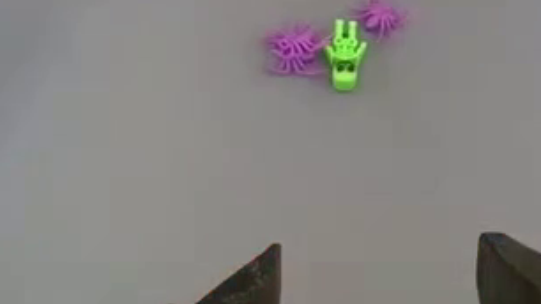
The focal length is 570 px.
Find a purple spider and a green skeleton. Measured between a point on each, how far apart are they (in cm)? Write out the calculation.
Purple spider: pixel (297, 43), depth ≈ 26.8 cm
Green skeleton: pixel (345, 48), depth ≈ 26.5 cm
Gap across the image ≈ 2.2 cm
Depth gap = 26.8 - 26.5 = 0.3 cm
Straight-line distance = √(gap across the image² + depth gap²) = √(2.2² + 0.3²) = 2.2 cm
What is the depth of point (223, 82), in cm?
26.4
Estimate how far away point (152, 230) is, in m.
0.234
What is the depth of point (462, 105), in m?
0.271
